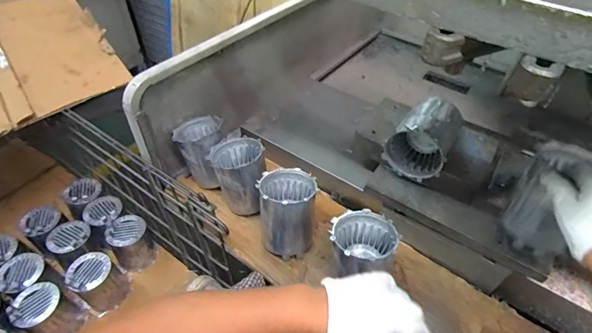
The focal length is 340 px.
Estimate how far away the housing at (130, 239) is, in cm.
84.8
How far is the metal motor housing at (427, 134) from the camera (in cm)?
56.9
